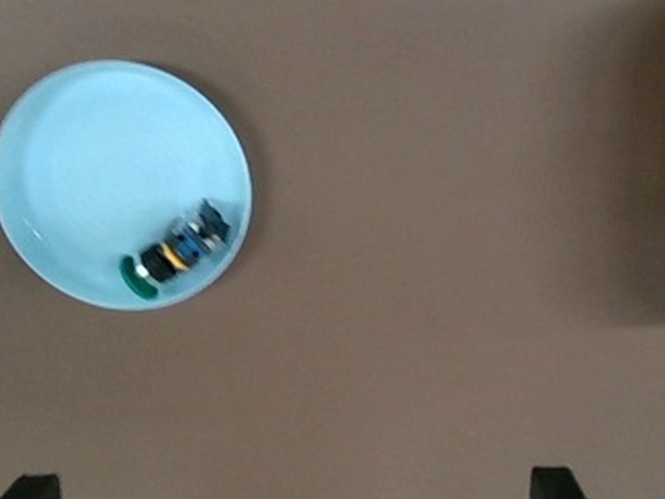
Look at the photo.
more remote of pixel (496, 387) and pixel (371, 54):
pixel (496, 387)
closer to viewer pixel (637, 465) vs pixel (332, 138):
pixel (332, 138)
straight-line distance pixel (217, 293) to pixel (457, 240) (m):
0.188
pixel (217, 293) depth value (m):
0.618
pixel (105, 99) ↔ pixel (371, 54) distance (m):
0.193
